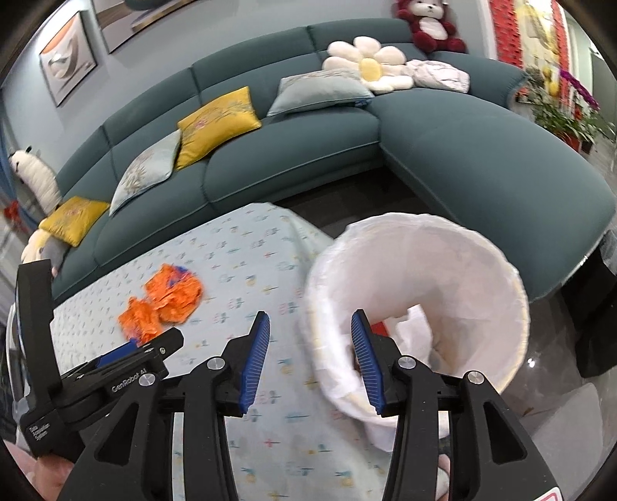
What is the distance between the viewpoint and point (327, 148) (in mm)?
784

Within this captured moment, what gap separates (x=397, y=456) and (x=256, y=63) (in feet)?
5.013

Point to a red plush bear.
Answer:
[430, 27]

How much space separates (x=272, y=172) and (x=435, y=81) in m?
0.995

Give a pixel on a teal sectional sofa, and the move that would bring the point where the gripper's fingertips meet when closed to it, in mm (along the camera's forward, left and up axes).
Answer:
[292, 153], offset (651, 61, 406)

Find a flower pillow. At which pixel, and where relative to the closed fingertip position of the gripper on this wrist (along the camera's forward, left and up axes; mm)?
[366, 64], offset (829, -310, 1107)

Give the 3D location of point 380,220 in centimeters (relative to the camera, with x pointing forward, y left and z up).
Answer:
(28.8, -8.8, 4.9)

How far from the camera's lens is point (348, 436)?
7.14 inches

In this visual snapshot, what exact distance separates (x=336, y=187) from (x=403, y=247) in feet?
2.976

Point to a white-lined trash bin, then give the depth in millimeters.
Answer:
(420, 301), 381 millimeters

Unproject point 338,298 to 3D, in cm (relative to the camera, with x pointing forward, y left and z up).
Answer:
(29.0, -3.5, -4.8)

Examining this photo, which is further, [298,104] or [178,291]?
[298,104]

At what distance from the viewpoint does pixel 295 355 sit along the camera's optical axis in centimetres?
24.4

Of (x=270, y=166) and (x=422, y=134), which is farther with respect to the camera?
(x=270, y=166)

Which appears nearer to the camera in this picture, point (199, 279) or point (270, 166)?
point (199, 279)

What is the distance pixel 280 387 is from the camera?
0.223 m

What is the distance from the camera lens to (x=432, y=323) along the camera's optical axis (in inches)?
15.10

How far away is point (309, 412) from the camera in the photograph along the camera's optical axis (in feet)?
0.655

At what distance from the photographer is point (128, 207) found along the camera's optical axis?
843 millimetres

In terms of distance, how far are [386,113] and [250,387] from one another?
3.132 ft

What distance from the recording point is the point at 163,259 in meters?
0.432
